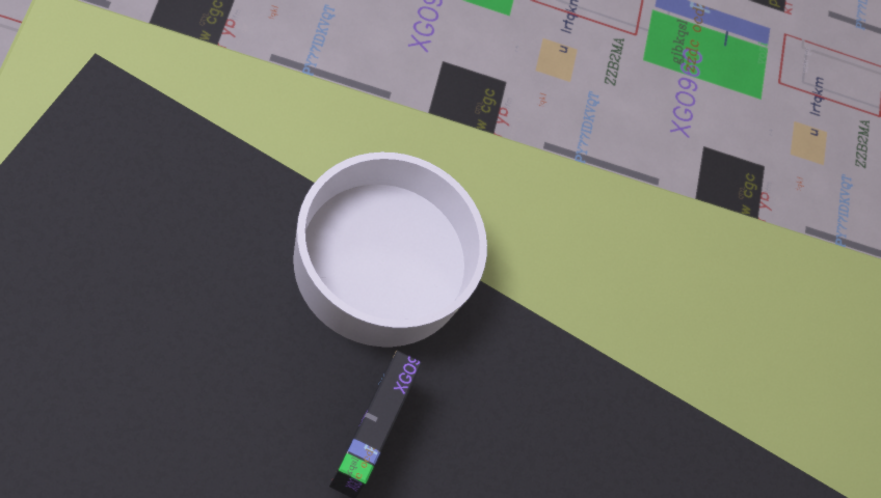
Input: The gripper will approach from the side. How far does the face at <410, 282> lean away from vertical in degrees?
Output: 90°
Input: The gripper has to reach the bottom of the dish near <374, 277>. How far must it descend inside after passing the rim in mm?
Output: 22 millimetres
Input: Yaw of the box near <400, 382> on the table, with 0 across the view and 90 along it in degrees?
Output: 67°
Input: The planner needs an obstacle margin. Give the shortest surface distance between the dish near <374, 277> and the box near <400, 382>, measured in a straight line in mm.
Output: 9 millimetres
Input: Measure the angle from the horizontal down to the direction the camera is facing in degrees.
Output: 62°
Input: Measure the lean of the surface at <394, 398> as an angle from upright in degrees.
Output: 90°
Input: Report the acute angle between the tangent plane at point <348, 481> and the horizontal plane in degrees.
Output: 90°
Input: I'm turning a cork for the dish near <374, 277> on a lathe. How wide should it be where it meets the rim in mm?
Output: 76 millimetres
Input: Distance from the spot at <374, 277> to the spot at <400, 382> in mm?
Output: 59 millimetres
